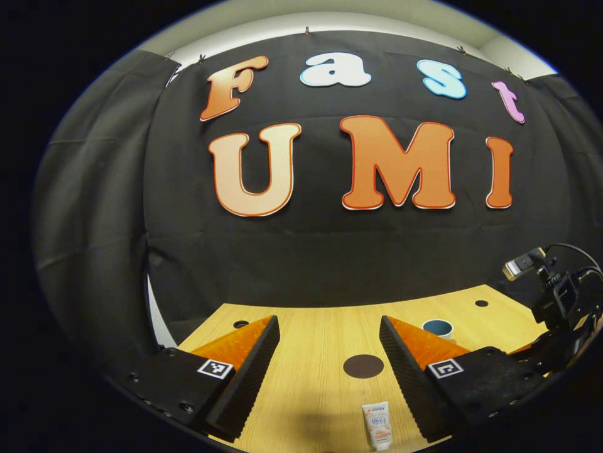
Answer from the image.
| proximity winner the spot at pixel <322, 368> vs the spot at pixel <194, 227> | the spot at pixel <322, 368> |
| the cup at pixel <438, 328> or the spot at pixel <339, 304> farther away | the spot at pixel <339, 304> |
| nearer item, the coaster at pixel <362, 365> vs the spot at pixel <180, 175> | the coaster at pixel <362, 365> |
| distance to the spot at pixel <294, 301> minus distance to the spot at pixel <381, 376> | 36.1 centimetres |
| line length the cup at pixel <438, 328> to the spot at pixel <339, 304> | 35.0 centimetres |
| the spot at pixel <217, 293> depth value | 68.3 centimetres |
